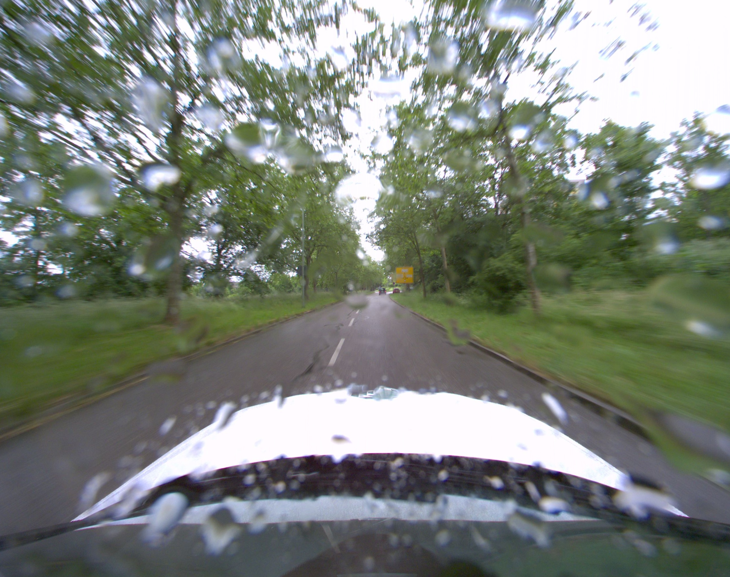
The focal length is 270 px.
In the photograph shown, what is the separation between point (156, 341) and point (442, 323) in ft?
30.3

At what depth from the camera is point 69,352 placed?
19.3 feet

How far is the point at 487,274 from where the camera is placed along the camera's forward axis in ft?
41.3

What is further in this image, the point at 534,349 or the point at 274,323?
the point at 274,323

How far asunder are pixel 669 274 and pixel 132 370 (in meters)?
15.7

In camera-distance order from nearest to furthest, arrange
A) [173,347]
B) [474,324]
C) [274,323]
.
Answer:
[173,347], [474,324], [274,323]

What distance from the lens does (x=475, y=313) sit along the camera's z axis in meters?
13.1

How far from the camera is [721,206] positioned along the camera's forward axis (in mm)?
19378

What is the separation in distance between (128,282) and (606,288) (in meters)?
34.7

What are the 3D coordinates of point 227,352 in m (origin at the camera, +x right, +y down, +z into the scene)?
(-3.83, 1.73, 7.31)

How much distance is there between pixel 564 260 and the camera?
12.2 metres

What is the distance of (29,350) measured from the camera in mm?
6024

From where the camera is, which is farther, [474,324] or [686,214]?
[686,214]

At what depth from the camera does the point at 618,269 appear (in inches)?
423

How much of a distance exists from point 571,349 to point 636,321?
6.72 ft

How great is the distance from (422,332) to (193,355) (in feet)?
22.7

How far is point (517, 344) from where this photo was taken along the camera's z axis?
6.20 m

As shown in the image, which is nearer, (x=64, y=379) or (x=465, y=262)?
(x=64, y=379)

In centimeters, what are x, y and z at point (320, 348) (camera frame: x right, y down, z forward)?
(-133, 162, 724)

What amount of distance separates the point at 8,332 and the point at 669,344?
564 inches

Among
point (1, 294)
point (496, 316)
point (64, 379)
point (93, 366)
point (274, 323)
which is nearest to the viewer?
point (64, 379)

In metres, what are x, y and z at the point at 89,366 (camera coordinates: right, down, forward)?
(-5.04, 1.40, 4.90)

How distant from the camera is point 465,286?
21959mm
